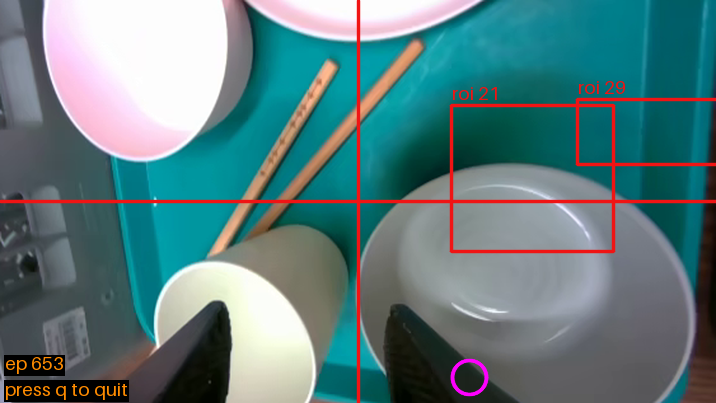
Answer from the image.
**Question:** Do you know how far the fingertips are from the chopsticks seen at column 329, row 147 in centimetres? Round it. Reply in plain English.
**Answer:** Roughly 14 cm.

